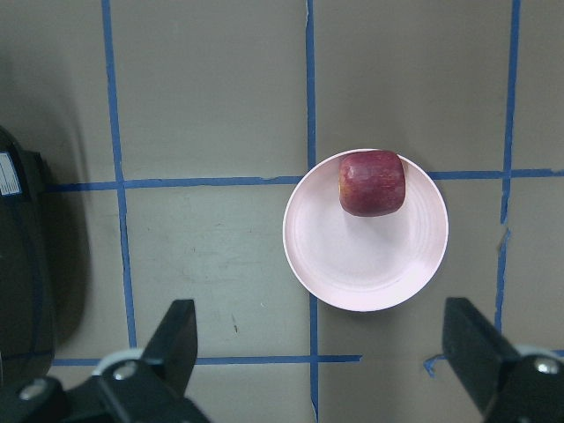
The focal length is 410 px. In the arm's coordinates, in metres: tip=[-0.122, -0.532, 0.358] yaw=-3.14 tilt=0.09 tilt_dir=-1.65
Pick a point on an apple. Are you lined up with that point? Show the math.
Apple: pixel (371, 175)
Where the gripper would land: (303, 209)
Error right in the image ≈ 0.071 m
Error up in the image ≈ 0.042 m
Image right, in the arm's axes = (cos(yaw), sin(yaw)) = (cos(-3.14), sin(-3.14)) = (-1.000, -0.002)
Image up, in the arm's axes = (-sin(yaw), cos(yaw)) = (0.002, -1.000)
Move = error right · image right + error up · image up = 0.071 · (-1.000, -0.002) + 0.042 · (0.002, -1.000) = (-0.071, -0.042) m
Goal = tip + move = (-0.122, -0.532) + (-0.071, -0.042) = (-0.193, -0.574) m
Distance to move = √((-0.071)² + (-0.042)²) = 0.082 m
Lined up (within 0.02 m)? 0.082 ≥ 0.02, so no
